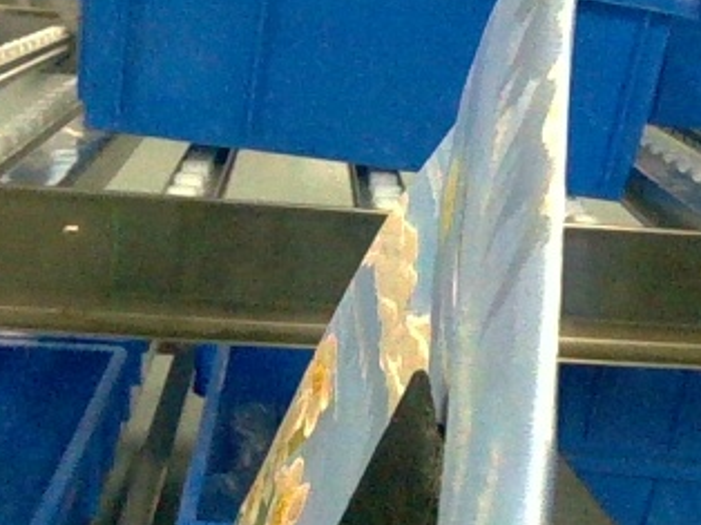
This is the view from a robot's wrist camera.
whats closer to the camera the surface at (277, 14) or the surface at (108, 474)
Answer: surface at (277, 14)
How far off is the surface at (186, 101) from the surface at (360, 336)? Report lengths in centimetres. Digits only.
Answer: 58.2
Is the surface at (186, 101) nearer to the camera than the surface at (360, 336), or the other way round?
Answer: surface at (360, 336)
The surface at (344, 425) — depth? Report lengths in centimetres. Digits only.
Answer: 14.5
